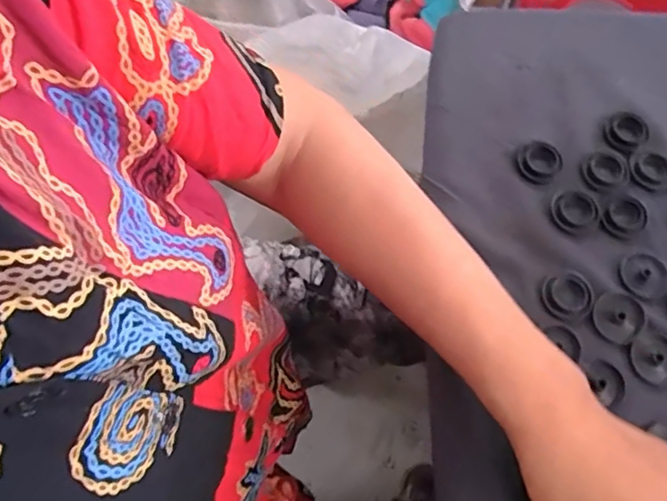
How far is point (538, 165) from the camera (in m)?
0.436
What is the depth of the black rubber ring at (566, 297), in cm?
40.1
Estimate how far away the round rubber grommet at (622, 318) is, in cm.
39.6
